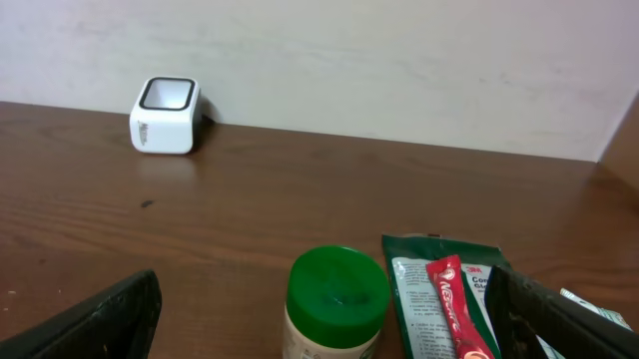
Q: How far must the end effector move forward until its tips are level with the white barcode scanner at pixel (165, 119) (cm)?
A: 38 cm in the pointing direction.
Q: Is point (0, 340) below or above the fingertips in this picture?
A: In the picture, point (0, 340) is below the fingertips.
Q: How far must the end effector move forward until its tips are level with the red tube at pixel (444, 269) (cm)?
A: 17 cm in the pointing direction.
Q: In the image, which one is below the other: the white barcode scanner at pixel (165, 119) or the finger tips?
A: The finger tips appear below the white barcode scanner at pixel (165, 119) in the image.
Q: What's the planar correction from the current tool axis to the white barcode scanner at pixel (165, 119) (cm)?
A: Move the gripper 22 cm left and 4 cm down.
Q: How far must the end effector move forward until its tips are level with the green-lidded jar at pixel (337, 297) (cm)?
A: 8 cm in the pointing direction.
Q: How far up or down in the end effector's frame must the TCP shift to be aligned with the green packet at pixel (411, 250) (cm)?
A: The TCP, moving up or down in gripper coordinates to center on the green packet at pixel (411, 250), needs to go 15 cm down.
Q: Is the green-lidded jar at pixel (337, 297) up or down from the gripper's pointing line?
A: To aim directly at the green-lidded jar at pixel (337, 297), the end effector must shift, in its own frame, down.
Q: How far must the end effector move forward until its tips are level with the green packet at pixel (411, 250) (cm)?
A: 22 cm in the pointing direction.
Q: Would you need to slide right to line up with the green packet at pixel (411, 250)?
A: yes
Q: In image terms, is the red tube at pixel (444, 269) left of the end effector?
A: no
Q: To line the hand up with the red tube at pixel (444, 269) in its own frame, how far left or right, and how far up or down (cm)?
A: Aligning the claw with the red tube at pixel (444, 269) in the end effector's frame takes 12 cm right and 13 cm down.
